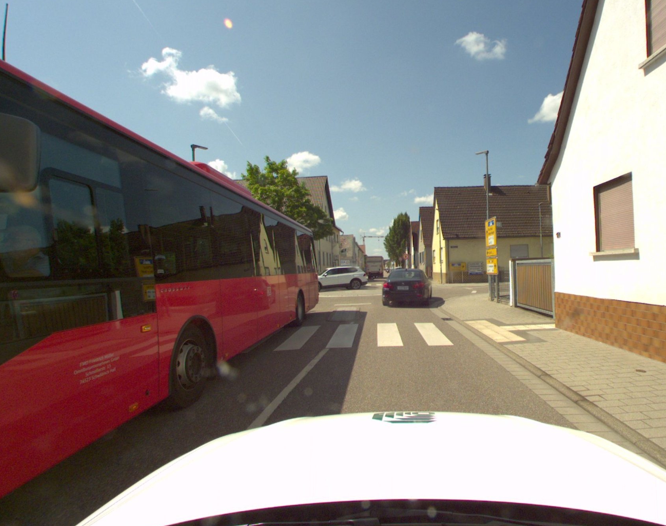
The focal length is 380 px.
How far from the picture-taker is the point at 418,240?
51872mm

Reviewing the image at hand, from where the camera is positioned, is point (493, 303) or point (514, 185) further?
point (514, 185)

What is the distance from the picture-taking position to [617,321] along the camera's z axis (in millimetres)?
5702

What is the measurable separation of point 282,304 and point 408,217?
52665 millimetres

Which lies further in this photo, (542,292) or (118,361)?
(542,292)

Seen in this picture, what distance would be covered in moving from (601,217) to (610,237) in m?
0.45

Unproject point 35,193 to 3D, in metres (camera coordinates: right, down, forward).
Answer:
(-1.73, -0.41, 2.65)

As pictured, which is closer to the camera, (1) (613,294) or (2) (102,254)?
(2) (102,254)

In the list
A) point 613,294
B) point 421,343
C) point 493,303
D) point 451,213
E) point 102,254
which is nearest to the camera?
point 102,254

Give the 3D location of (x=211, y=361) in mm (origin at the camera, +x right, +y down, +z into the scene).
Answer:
(-1536, 1293, 5425)

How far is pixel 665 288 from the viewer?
15.2ft

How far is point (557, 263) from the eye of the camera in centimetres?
793

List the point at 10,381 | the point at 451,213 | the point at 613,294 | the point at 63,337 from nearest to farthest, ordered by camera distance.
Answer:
the point at 10,381
the point at 63,337
the point at 613,294
the point at 451,213

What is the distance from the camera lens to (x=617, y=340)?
18.8 feet

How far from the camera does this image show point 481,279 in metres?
30.9

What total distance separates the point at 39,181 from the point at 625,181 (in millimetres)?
7219

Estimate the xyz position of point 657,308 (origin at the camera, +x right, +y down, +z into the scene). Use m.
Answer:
(4.66, 0.64, 4.77)

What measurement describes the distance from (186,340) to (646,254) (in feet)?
21.0

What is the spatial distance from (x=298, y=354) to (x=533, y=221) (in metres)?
31.0

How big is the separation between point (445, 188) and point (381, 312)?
1010 inches

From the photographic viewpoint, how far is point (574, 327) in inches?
284

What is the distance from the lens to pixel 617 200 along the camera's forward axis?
5.80m

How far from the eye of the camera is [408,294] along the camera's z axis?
13945 millimetres
